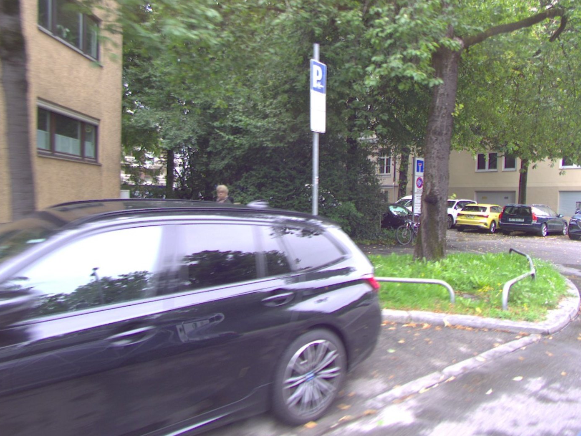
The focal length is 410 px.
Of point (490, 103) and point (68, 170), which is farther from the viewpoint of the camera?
point (490, 103)

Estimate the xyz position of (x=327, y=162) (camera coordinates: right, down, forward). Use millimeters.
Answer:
(1174, -1751, 13503)

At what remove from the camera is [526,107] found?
546 inches

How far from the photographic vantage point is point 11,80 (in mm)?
4266

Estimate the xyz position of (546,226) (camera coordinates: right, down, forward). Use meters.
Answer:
(11.63, 0.34, 19.28)

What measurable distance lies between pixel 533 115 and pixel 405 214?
4659mm

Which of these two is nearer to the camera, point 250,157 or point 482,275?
point 482,275

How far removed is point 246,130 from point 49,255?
10625mm

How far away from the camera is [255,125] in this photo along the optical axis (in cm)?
1369

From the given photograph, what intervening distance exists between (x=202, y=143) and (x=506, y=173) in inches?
947

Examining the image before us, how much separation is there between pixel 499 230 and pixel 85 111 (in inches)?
765

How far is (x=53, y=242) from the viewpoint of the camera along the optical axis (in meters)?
2.02

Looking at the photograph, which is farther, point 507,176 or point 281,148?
point 507,176

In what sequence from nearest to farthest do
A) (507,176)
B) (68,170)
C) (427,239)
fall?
(427,239)
(68,170)
(507,176)

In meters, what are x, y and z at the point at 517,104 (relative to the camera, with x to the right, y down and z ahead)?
(7.45, -3.60, 13.82)

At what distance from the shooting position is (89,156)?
37.5 feet

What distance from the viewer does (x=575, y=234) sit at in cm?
1828

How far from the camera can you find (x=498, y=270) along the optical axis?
283 inches

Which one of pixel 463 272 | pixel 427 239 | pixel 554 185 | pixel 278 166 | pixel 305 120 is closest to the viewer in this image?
pixel 463 272

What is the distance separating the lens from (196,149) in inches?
603

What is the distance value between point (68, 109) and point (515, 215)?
18.7 meters

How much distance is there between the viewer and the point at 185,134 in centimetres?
1329

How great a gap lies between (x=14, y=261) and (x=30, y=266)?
187 mm
